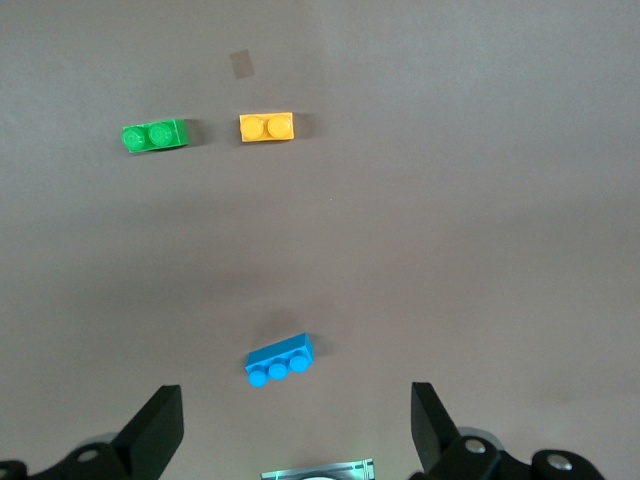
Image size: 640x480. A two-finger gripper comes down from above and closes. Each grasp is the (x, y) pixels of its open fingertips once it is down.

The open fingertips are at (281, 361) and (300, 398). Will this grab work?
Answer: No

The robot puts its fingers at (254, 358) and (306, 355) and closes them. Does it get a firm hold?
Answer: No

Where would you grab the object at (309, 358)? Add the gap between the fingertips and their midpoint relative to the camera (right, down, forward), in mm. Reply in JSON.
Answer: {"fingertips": [[270, 336], [290, 377]], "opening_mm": 76, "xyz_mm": [-63, 167, 574]}

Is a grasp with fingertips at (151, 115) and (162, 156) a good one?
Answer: Yes

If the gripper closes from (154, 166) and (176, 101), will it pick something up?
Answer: Yes

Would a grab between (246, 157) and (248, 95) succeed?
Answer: Yes

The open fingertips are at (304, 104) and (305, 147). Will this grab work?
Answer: No

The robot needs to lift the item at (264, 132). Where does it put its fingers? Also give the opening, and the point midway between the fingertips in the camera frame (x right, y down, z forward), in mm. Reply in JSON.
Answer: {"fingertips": [[267, 105], [269, 147]], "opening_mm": 50, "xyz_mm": [-67, -144, 477]}

